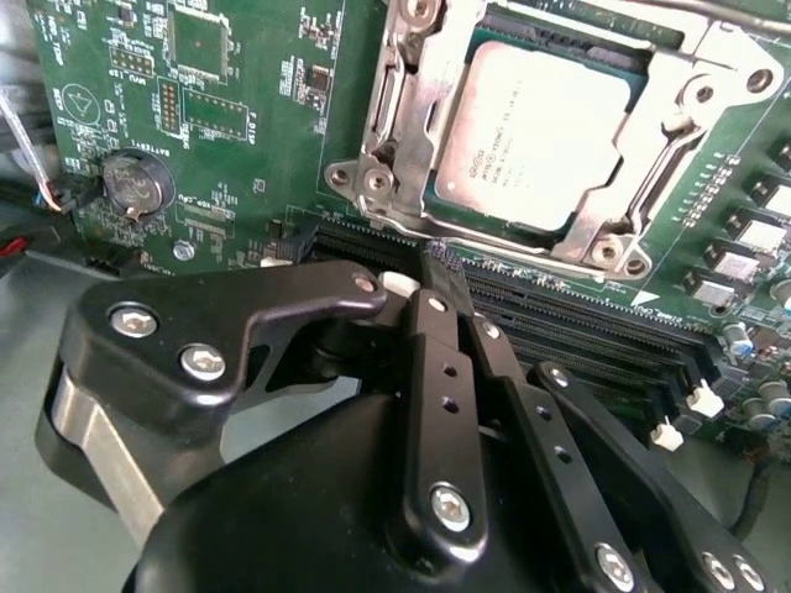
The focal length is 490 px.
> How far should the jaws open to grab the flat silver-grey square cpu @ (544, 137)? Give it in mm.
That'd be about 43 millimeters.
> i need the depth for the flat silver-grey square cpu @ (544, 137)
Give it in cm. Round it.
The camera is 12 centimeters from the flat silver-grey square cpu @ (544, 137).
